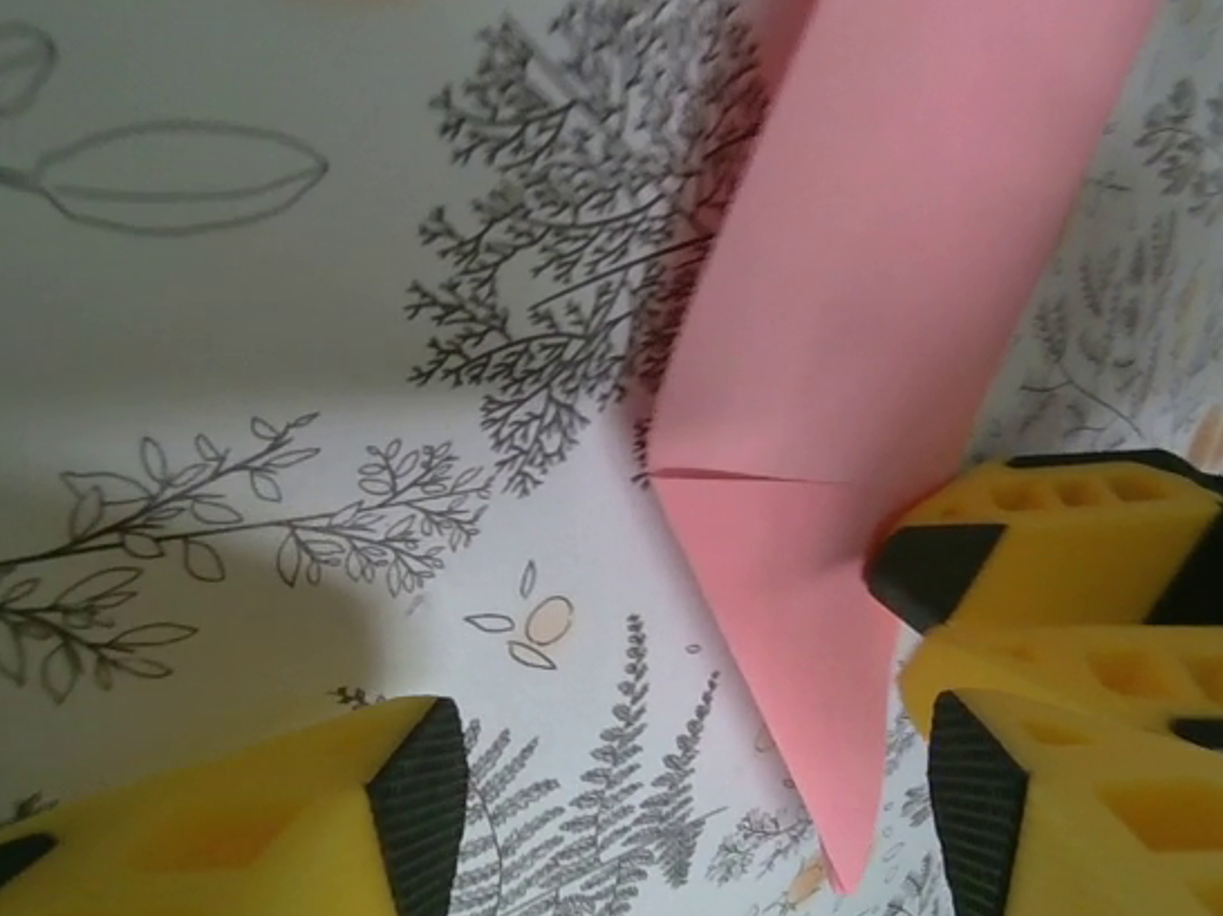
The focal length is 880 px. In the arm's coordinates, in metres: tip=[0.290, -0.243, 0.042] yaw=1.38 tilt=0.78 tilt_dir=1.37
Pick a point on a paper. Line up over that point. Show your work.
Paper: pixel (919, 209)
Where the gripper would land: (539, 612)
Error right in the picture ≈ 0.074 m
Error up in the picture ≈ 0.039 m
Picture right, in the arm's axes = (cos(yaw), sin(yaw)) = (cos(1.38), sin(1.38)) = (0.190, 0.982)
Picture up, in the arm's axes = (-sin(yaw), cos(yaw)) = (-0.982, 0.190)
Move = error right · picture right + error up · picture up = 0.074 · (0.190, 0.982) + 0.039 · (-0.982, 0.190) = (-0.024, 0.080) m
New position = tip + move = (0.290, -0.243) + (-0.024, 0.080) = (0.266, -0.163) m
Distance to move = √((-0.024)² + 0.080²) = 0.084 m
Already lined up (within 0.02 m)? 0.084 ≥ 0.02, so no
